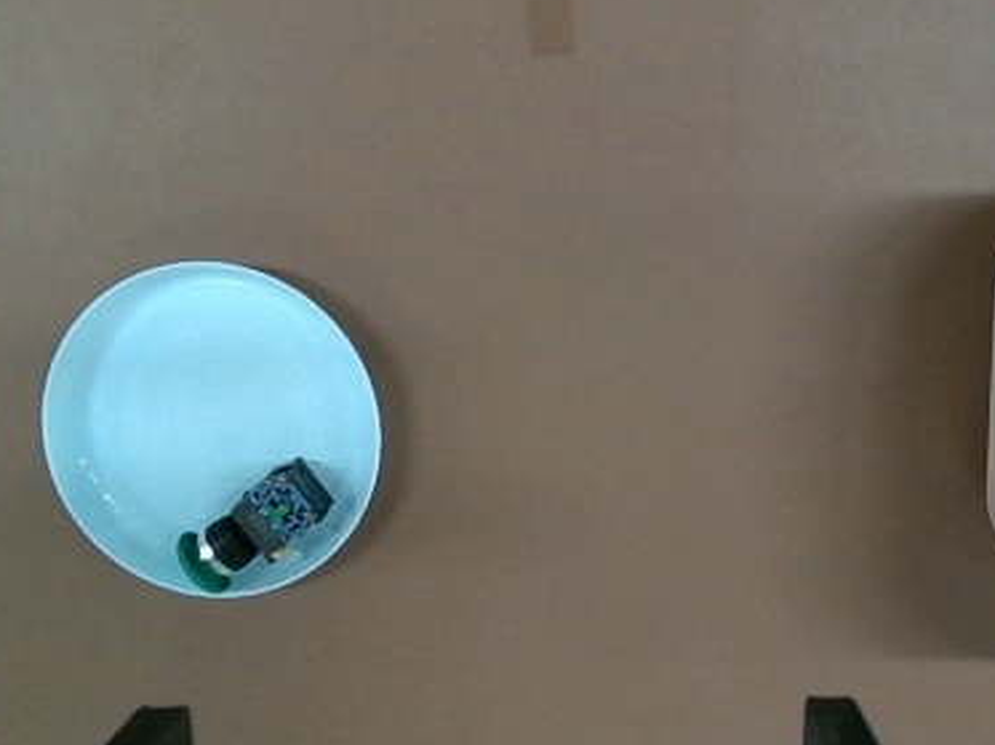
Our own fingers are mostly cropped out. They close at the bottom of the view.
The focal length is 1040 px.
Can you tell me the distance from the gripper's fingers to the green-capped switch?
A. 410 mm
B. 823 mm
C. 289 mm
D. 581 mm
Answer:
A. 410 mm
